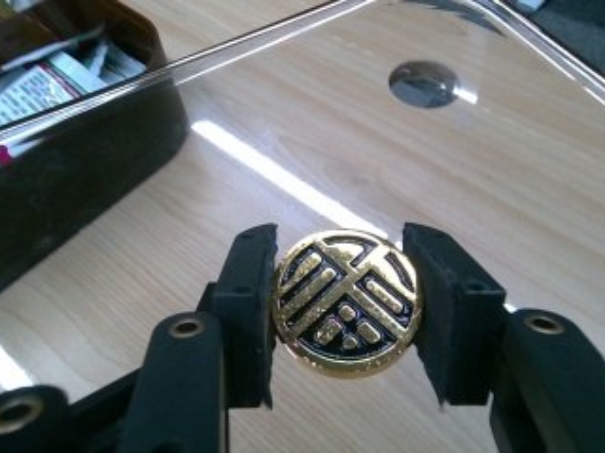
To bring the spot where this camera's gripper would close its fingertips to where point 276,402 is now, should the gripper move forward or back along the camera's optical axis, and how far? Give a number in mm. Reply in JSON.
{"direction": "forward", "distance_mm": 75}

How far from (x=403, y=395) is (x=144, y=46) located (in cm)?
23.9

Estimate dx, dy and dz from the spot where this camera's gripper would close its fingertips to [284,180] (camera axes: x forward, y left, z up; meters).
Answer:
(0.138, 0.020, 0.035)

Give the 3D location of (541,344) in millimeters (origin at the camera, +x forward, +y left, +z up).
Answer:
(63, -37, -18)

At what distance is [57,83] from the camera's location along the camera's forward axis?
0.224 meters

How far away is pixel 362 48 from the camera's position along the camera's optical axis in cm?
31.1

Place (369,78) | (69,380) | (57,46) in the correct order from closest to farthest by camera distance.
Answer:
(69,380), (57,46), (369,78)

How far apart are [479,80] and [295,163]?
14.8cm

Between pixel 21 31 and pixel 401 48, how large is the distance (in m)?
0.262

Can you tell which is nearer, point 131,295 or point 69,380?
point 69,380

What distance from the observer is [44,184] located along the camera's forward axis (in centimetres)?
20.1

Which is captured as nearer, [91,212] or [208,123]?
[91,212]

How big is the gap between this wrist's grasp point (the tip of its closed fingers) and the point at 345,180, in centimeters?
14.2

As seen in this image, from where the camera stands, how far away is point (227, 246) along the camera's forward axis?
22.9cm

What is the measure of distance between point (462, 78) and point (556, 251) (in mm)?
141

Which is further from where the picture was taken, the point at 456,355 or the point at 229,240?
the point at 229,240

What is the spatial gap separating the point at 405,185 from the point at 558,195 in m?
0.089

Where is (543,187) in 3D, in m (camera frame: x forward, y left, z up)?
(0.242, -0.143, 0.023)

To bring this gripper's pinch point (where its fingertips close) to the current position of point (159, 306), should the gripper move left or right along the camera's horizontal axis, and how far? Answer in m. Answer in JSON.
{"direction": "left", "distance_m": 0.083}

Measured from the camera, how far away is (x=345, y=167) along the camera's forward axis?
0.254 meters

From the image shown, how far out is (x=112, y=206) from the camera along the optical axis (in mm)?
245

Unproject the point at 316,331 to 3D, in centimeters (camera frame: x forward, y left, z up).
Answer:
(8.4, -0.3, -2.1)

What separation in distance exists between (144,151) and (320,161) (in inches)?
4.12

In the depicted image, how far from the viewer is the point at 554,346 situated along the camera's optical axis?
6.2 cm

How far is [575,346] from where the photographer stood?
0.205 feet

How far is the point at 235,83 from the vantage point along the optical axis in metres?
0.296

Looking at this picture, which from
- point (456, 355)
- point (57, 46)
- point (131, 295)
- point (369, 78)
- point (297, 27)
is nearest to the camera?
point (456, 355)
